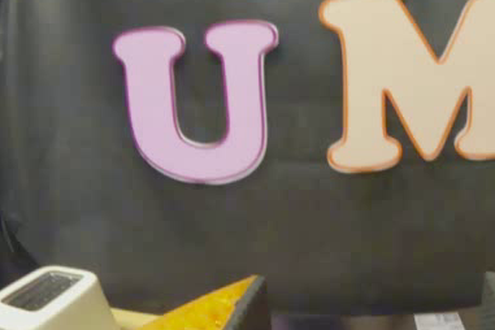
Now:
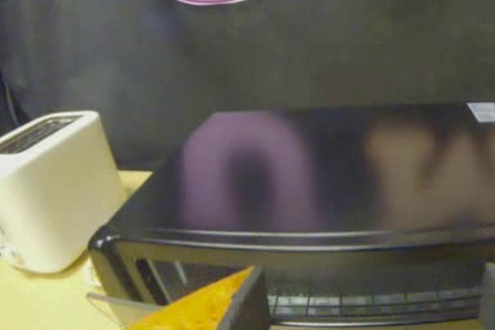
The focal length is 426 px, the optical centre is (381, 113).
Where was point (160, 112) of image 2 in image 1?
[147, 267]
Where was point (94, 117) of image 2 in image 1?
[93, 278]
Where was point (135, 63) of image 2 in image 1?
[124, 223]
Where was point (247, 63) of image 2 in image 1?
[227, 236]
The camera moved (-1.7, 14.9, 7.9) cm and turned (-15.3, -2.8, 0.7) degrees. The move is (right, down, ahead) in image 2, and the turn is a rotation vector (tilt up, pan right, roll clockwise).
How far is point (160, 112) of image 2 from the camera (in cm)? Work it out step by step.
Match in image 1: (147, 267)
Lens distortion: too large to triangulate
Depth by eye ≈ 66.5 cm
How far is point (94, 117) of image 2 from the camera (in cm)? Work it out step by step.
Match in image 1: (93, 278)
Lens distortion: too large to triangulate
Depth by eye ≈ 46.1 cm
